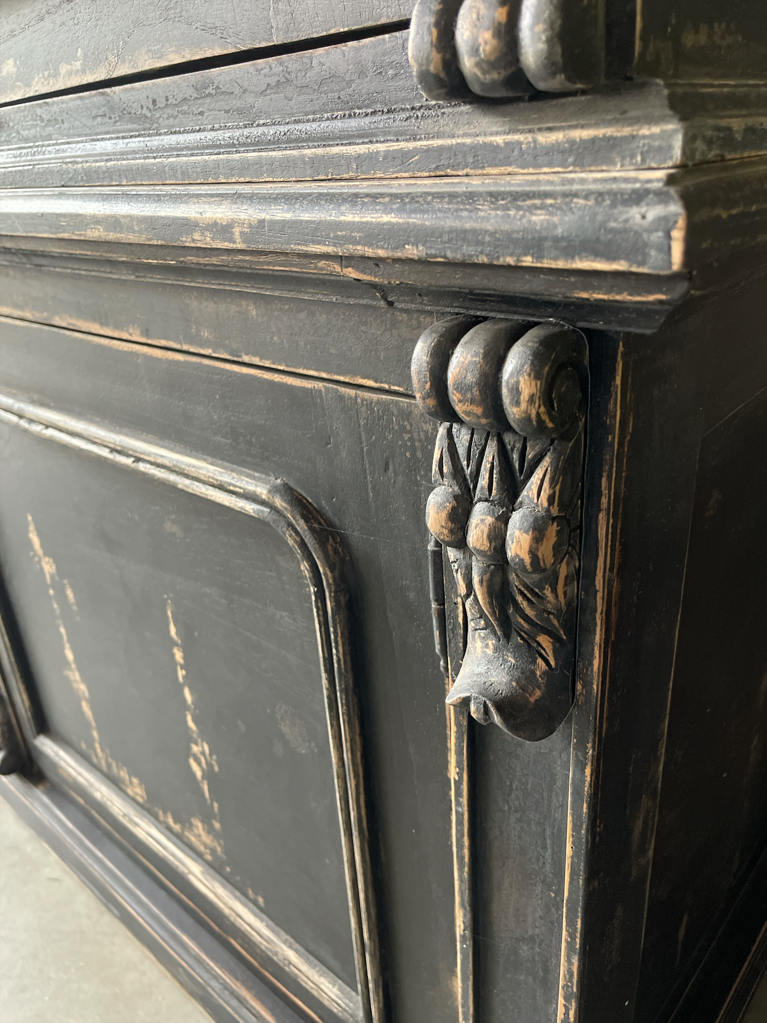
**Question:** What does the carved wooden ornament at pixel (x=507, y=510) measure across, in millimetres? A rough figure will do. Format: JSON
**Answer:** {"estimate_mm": 58}

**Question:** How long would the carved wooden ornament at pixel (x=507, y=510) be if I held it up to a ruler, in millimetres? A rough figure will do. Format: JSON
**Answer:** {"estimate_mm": 160}

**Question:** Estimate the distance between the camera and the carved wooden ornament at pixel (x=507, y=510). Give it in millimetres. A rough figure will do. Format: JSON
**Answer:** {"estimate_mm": 400}

